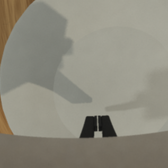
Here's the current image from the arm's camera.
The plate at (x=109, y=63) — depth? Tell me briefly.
Estimated at 11.3 centimeters.

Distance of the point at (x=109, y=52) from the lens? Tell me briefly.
11.1 centimeters or so.

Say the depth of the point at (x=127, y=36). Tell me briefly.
It's about 10.7 centimeters away.

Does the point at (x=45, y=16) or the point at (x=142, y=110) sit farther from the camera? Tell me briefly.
The point at (x=142, y=110) is deeper.

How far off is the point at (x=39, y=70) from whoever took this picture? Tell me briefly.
11.2 centimeters from the camera.

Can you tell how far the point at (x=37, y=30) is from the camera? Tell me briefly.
Somewhere near 9.9 centimeters.

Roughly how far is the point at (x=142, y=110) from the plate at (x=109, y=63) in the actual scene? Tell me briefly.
My estimate is 5.2 centimeters.

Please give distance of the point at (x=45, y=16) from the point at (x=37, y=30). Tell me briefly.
About 1.2 centimeters.

